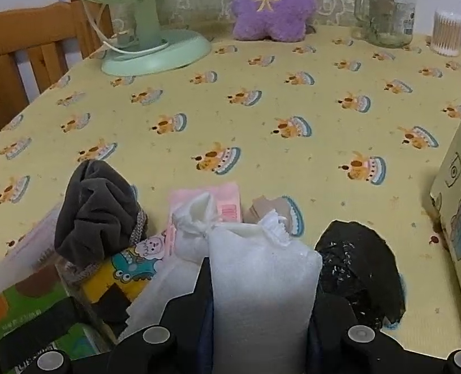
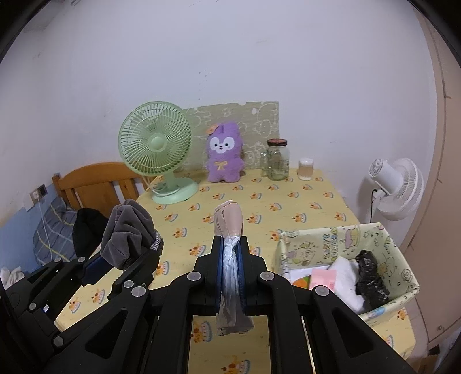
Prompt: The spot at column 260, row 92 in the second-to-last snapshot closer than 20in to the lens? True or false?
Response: true

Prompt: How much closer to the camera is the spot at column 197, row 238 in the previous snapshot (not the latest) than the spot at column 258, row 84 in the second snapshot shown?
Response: 16.9in

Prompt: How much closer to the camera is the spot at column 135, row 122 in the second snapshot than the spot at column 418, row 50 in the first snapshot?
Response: 3.7in

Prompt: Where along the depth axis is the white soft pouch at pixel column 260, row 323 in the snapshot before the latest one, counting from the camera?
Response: around 3.4in

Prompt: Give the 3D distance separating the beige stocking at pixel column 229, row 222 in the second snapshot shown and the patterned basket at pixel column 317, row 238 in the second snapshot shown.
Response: around 7.4in

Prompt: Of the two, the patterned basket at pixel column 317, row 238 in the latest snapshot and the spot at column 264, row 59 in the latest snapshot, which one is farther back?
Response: the spot at column 264, row 59 in the latest snapshot

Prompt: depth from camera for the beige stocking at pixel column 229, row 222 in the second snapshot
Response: around 4.7in

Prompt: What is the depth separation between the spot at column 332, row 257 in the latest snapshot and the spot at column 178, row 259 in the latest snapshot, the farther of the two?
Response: around 3.7in

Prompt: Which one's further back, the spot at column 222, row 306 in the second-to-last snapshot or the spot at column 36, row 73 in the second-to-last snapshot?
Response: the spot at column 36, row 73 in the second-to-last snapshot

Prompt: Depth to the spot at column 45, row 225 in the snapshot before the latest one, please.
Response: around 8.0in

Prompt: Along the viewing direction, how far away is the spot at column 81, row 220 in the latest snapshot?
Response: around 26.1in

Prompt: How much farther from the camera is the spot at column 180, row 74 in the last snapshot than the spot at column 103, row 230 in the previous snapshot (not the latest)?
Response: 15.0in

